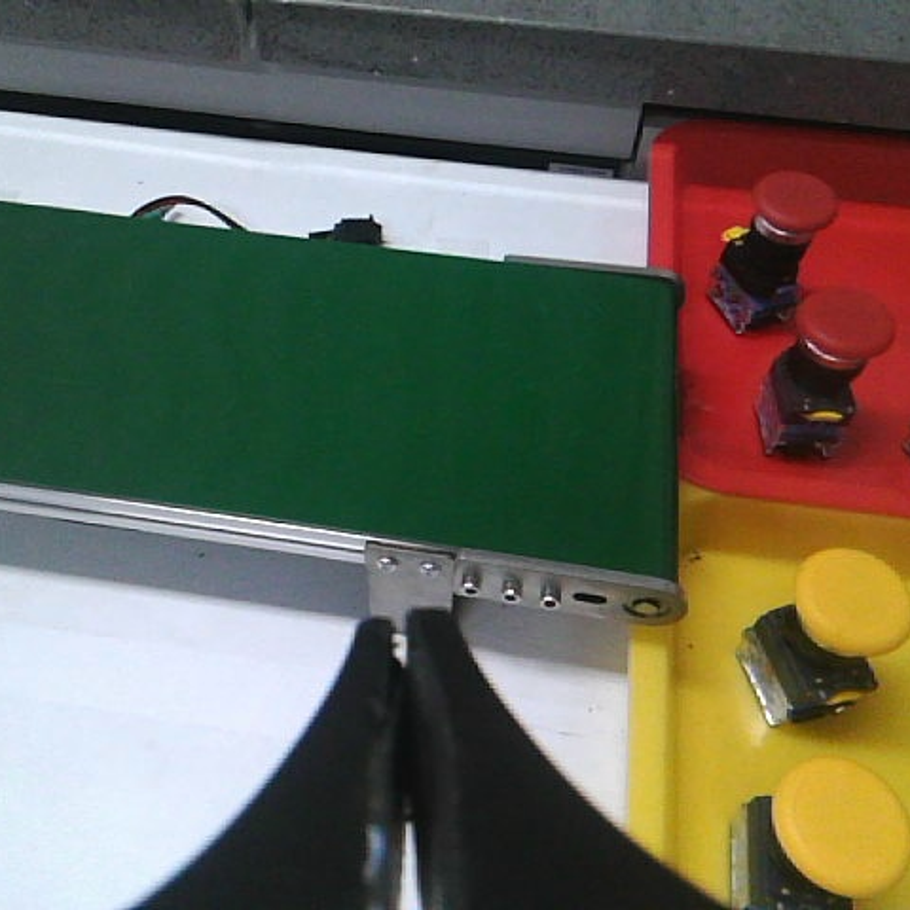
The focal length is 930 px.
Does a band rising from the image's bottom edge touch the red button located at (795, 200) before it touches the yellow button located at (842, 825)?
No

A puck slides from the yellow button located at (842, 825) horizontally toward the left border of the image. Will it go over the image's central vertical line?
Yes

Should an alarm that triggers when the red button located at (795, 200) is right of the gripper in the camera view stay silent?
No

